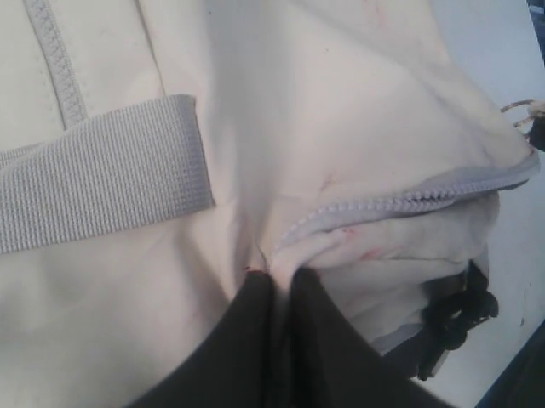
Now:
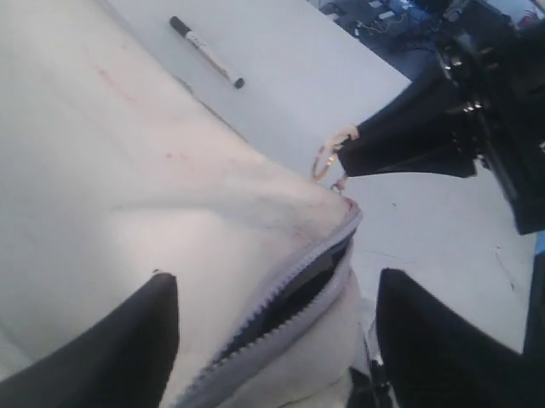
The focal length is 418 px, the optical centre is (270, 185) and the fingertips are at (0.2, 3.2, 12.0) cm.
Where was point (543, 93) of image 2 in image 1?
out of view
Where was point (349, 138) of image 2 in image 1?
[544, 115]
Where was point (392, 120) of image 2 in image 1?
out of view
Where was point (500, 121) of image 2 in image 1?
out of view
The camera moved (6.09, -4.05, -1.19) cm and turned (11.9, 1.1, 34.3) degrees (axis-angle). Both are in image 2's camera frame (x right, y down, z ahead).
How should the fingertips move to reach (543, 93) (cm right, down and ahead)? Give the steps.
Match in image 1: out of view, so can't triangulate
Depth: about 18.4 cm
Right of the camera = (x - centre x) * depth / focal length = (543 - 270) * 18.4 / 418 = 12.0 cm
Down from the camera = (y - centre y) * depth / focal length = (93 - 185) * 18.4 / 418 = -4.0 cm
From the fingertips = (right, down, depth) - fingertips = (12.0, -4.0, 18.4) - (0.2, 3.2, 12.0) = (11.8, -7.2, 6.4) cm
Between the fingers? no
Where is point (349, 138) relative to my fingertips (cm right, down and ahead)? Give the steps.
Match in image 1: (544, 115)
Lens distortion: small
Without the rotation = (544, 115) rotated by (-11.9, -1.1, -34.3) degrees = (463, 67)
Disparity in x = 463 - 349 = 114 px
Pixels from centre = 463 - 270 = 193 px
Depth = (focal length * move right - pixels from centre * move ahead) / disparity = (418 * 6.09 - 193 * (-1.19)) / 114 = (2545.62 - (-229.67)) / 114 = 2775.29 / 114 = 24.3 cm
Right of the camera = (x - centre x) * depth / focal length = (349 - 270) * 24.3 / 418 = 4.6 cm
Down from the camera = (y - centre y) * depth / focal length = (138 - 185) * 24.3 / 418 = -2.7 cm
From the fingertips = (right, down, depth) - fingertips = (4.6, -2.7, 24.3) - (0.2, 3.2, 12.0) = (4.4, -5.9, 12.3) cm
Between the fingers? no
